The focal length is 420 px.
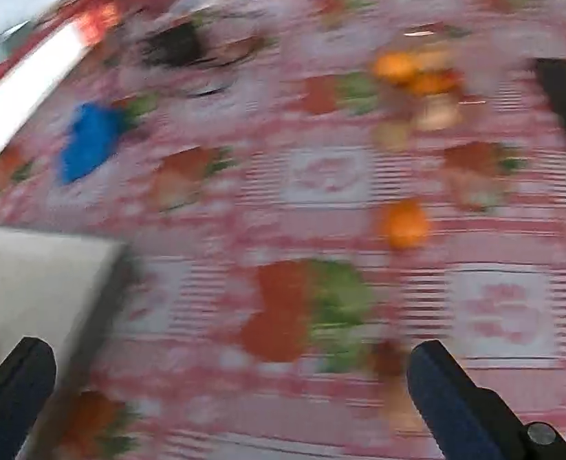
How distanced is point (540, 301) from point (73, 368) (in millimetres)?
301

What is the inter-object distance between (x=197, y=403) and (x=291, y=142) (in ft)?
0.778

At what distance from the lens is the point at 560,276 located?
0.242 metres

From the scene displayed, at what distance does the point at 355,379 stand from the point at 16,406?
191mm

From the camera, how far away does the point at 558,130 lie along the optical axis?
327 millimetres

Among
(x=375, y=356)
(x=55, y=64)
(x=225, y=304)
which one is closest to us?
(x=375, y=356)

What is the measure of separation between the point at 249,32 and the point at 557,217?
465mm

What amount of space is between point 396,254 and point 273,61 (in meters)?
0.310

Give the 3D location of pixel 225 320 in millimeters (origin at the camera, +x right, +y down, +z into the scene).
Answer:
(-36, 59, 271)

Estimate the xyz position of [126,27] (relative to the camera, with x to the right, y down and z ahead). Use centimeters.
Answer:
(-25.5, -34.1, 61.7)

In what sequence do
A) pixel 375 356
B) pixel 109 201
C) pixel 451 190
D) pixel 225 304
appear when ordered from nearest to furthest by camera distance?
pixel 375 356 < pixel 225 304 < pixel 451 190 < pixel 109 201

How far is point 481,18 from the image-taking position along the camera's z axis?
1.582 feet

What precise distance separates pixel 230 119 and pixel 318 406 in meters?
0.295

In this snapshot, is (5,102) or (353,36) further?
(5,102)

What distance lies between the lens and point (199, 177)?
0.369m

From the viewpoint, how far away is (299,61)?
0.472 meters

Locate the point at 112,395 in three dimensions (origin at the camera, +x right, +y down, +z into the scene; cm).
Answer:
(-10.8, 10.9, 24.4)

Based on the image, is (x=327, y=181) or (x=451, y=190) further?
(x=327, y=181)

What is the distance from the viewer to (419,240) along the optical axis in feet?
0.865

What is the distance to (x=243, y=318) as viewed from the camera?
0.269 meters

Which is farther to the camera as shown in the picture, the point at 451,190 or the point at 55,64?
the point at 55,64

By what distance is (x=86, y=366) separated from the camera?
0.821ft

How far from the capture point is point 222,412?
230 mm
